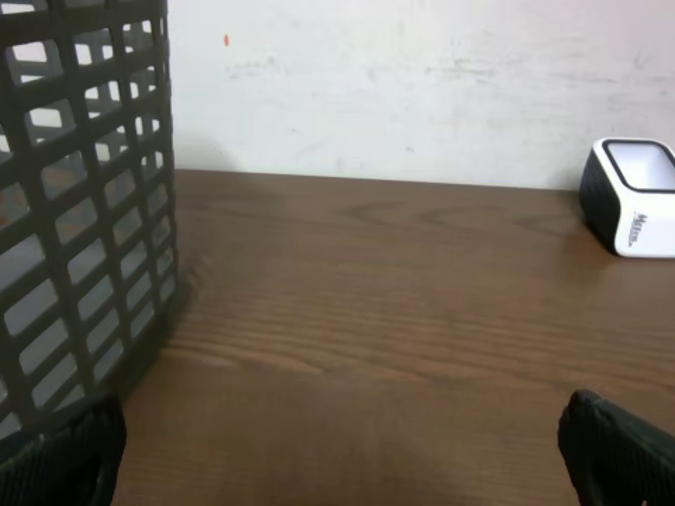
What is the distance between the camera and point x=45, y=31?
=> 17.5 centimetres
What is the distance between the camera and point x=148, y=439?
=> 27.3 centimetres
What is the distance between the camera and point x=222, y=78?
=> 55.8 centimetres
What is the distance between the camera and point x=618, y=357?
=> 33.7 centimetres
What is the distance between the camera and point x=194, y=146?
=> 60.7 centimetres
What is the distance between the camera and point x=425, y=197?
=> 56.4 centimetres
